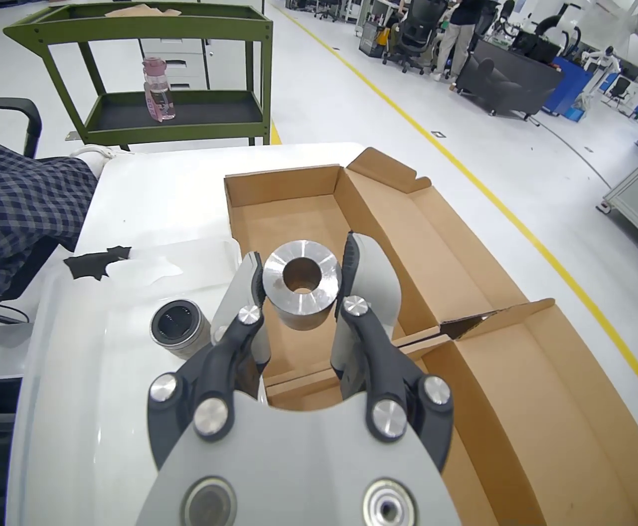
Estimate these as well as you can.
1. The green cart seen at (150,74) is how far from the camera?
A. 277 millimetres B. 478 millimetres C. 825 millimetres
C.
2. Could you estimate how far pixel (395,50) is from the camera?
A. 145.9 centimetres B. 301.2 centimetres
B.
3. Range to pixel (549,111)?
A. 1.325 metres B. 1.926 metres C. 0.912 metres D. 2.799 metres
D.
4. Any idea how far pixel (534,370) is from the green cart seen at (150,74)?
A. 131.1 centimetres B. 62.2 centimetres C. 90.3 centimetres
A.
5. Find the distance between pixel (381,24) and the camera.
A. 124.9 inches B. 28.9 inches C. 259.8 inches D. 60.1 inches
A.
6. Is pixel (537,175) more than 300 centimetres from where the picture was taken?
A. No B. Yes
A.
